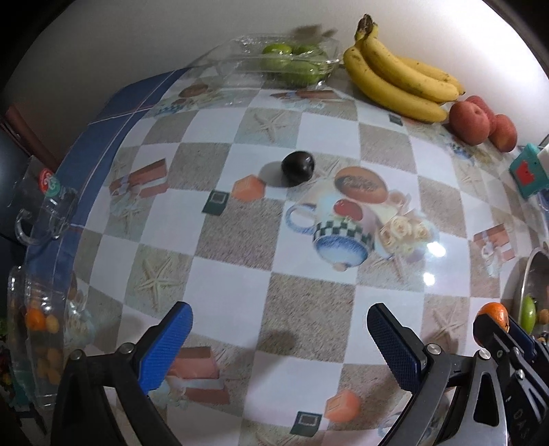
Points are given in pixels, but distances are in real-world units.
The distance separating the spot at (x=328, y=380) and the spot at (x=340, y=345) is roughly 1.2 inches.
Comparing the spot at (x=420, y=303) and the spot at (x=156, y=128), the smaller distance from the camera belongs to the spot at (x=420, y=303).
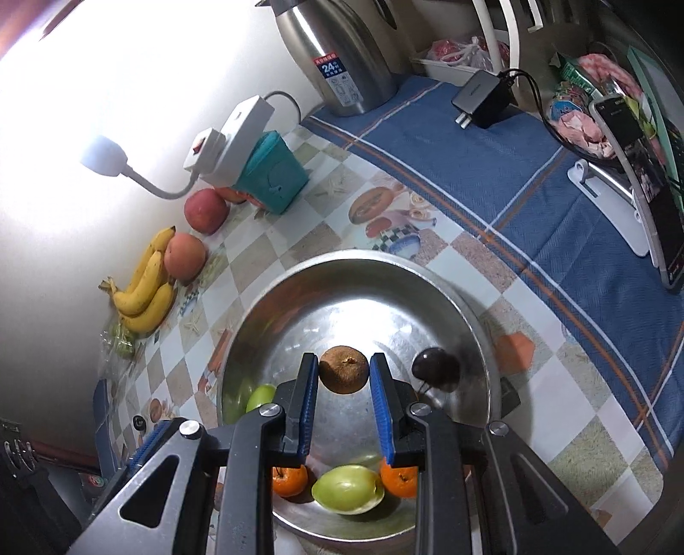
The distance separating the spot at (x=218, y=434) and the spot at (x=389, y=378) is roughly 2.6 inches.
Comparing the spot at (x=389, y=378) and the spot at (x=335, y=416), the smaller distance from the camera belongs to the spot at (x=389, y=378).
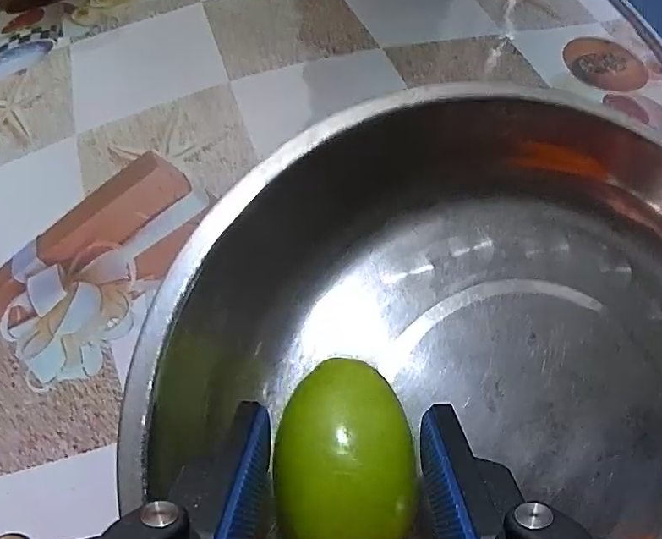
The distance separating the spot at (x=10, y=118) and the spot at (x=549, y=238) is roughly 9.1 inches.
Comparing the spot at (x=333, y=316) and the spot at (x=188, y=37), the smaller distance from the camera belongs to the spot at (x=333, y=316).
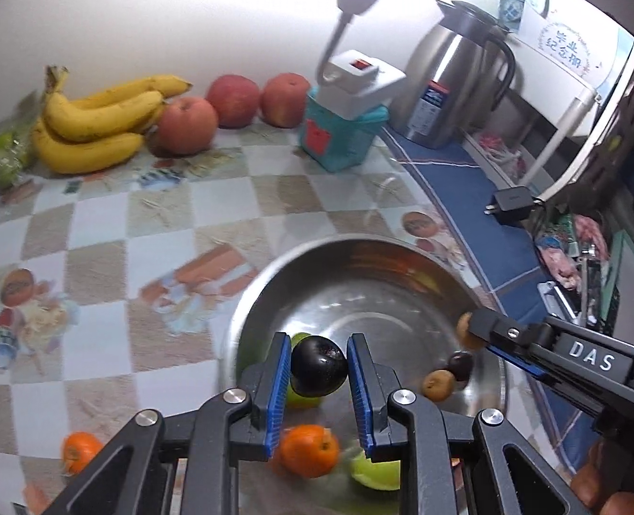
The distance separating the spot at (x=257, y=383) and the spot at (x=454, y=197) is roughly 15.7 inches.
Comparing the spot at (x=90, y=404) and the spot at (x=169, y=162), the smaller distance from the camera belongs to the spot at (x=90, y=404).
